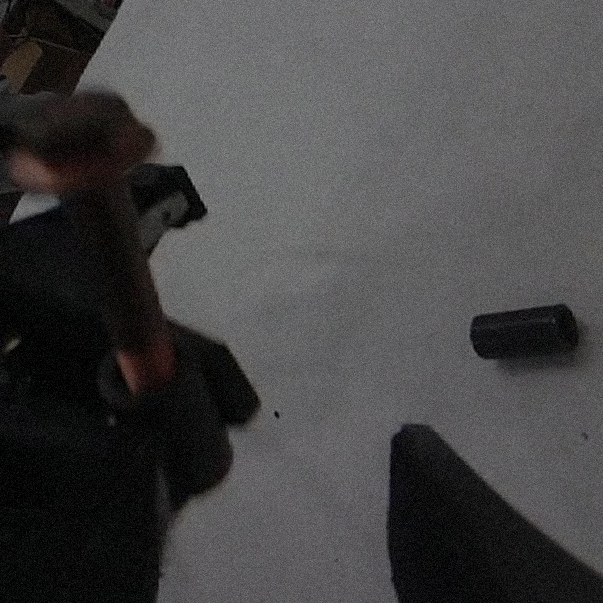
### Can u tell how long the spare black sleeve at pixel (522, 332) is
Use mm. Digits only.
38

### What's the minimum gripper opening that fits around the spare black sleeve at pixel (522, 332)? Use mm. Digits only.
18

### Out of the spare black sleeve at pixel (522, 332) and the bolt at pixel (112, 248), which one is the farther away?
spare black sleeve

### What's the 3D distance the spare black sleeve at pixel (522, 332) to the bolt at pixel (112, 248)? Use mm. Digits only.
186

